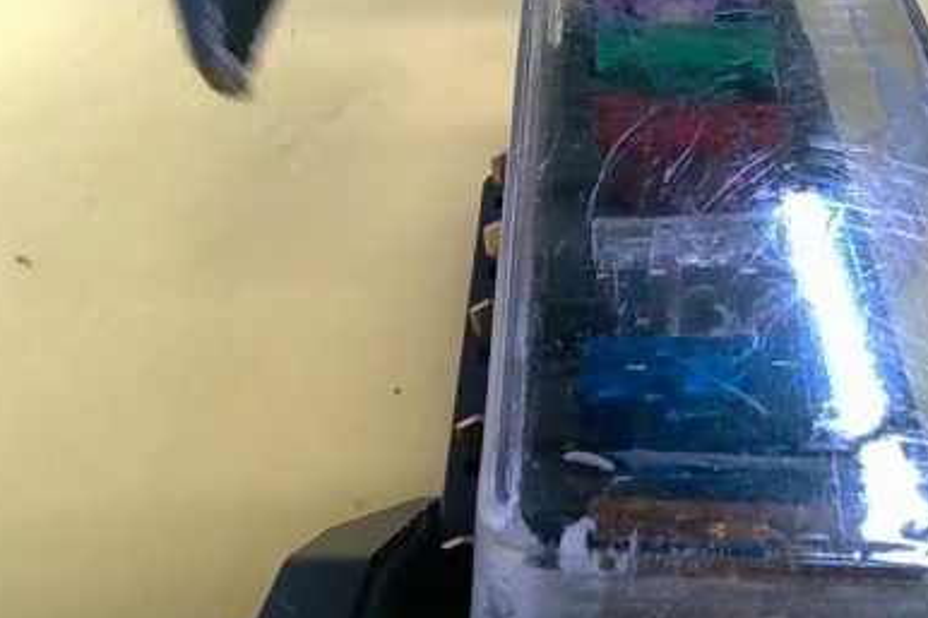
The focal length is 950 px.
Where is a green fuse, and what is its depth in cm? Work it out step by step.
Location: (691, 61)
Endpoints: (597, 60), (772, 60)
Apparent size = 772 − 597 = 175 px
Actual size ≈ 1.8 cm
Depth = focal length × actual size / apparent size = 950 × 1.8 / 175 = 9.8 cm
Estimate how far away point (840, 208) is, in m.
0.082
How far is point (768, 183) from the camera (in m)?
0.084
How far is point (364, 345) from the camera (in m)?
0.125
